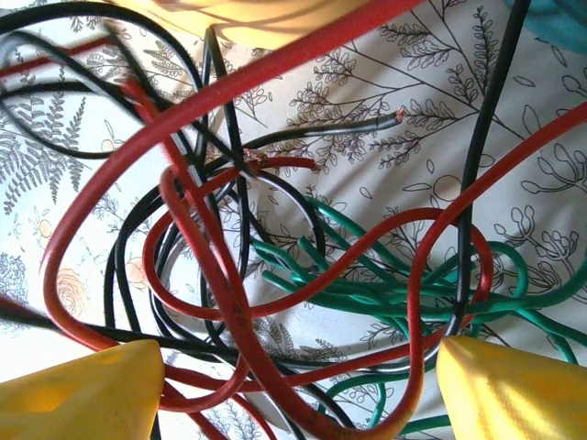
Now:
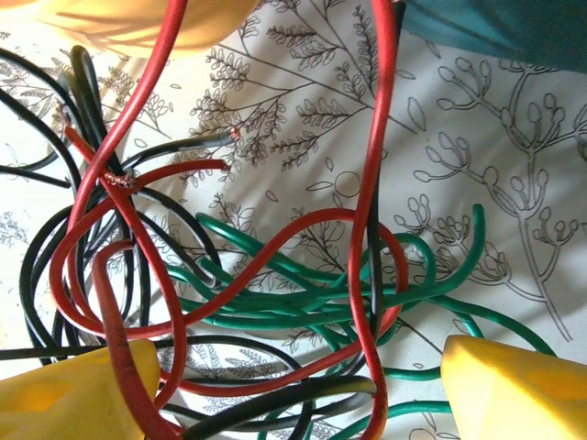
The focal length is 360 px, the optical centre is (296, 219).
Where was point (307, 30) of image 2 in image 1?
[421, 30]
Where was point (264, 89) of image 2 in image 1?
[369, 86]
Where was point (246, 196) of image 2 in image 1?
[339, 190]
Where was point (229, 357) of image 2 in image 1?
[304, 345]
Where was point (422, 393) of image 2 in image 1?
hidden
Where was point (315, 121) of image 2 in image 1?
[419, 122]
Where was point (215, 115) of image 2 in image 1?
[315, 107]
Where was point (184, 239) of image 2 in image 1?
[271, 227]
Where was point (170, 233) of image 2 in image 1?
[257, 218]
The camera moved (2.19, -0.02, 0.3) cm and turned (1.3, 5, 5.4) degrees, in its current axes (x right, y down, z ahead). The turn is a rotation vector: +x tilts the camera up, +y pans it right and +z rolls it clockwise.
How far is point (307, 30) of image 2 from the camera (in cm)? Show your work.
Match in image 1: (421, 30)
Lens distortion: small
Corrected for the turn = (421, 30) rotated by (-1.3, -5, -5.4) degrees = (368, 36)
Parallax in x = 368 - 307 = 61 px
Pixels from centre = 368 - 296 = 72 px
Depth = (focal length * move right - pixels from centre * move ahead) / parallax = (360 * 2.19 - 72 * 0.3) / 61 = (788.4 - 21.6) / 61 = 766.8 / 61 = 12.6 cm
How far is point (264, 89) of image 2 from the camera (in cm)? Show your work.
Match in image 1: (369, 86)
Lens distortion: small
Corrected for the turn = (369, 86) rotated by (-1.3, -5, -5.4) degrees = (324, 92)
Parallax in x = 324 - 264 = 60 px
Pixels from centre = 324 - 296 = 28 px
Depth = (focal length * move right - pixels from centre * move ahead) / parallax = (360 * 2.19 - 28 * 0.3) / 60 = (788.4 - 8.4) / 60 = 780 / 60 = 13.0 cm
